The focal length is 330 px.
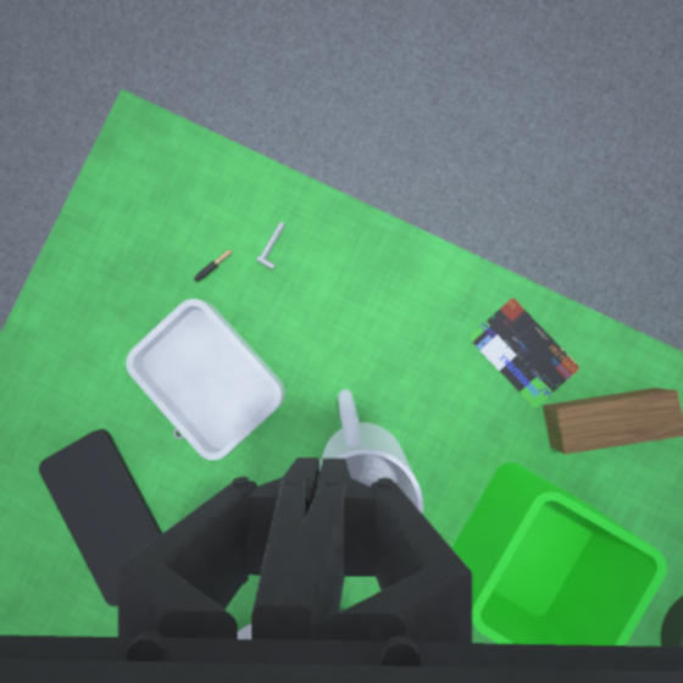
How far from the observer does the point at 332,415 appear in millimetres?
301

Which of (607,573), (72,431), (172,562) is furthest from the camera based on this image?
(72,431)

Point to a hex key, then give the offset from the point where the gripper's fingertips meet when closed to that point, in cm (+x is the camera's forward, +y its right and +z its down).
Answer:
[270,248], offset (17.9, -5.7, -13.9)

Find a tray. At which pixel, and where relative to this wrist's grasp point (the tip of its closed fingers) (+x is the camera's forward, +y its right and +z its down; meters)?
[205, 378], offset (0.181, -0.117, -0.020)

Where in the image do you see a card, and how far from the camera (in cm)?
(523, 353), 29.4 cm

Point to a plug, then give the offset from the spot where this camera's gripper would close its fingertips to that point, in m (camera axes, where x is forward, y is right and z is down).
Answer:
[210, 267], offset (0.179, -0.112, -0.121)

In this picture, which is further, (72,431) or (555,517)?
(72,431)

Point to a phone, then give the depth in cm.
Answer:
(99,506), 29.9 cm

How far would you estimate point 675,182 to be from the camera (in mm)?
895

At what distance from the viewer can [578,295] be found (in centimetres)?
89.8

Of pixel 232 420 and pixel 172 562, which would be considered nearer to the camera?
pixel 172 562

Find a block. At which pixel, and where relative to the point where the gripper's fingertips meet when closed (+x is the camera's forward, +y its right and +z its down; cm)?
[614, 420], offset (14.7, 23.0, 1.0)

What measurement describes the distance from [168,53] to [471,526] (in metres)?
1.352

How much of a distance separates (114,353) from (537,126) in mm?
1139

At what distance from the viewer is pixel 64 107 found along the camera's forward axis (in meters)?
0.971

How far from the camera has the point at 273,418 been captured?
303 millimetres

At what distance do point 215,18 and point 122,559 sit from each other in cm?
132.0

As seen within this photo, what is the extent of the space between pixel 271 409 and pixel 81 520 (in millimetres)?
203

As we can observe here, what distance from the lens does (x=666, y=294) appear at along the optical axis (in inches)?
34.99

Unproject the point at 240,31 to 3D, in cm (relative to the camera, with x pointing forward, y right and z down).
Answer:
(95.4, -29.0, -89.5)

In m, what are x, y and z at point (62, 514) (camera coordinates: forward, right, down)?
(0.300, -0.253, 0.157)

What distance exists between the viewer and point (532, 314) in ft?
0.970

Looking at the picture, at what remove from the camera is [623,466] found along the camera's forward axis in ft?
0.949
